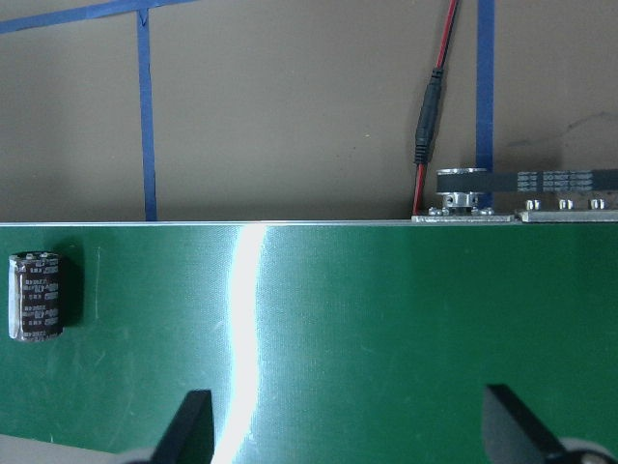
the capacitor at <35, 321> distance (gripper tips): 22.3 centimeters.
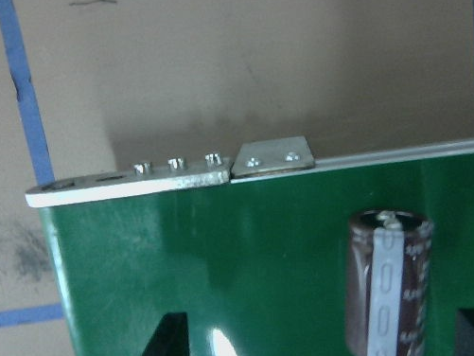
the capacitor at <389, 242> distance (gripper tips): 3.9 centimeters.
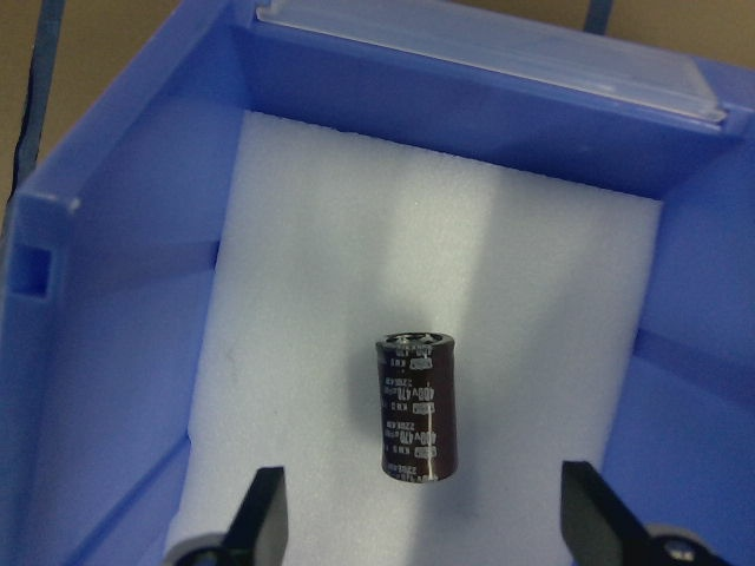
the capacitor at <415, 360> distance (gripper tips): 5.3 centimeters.
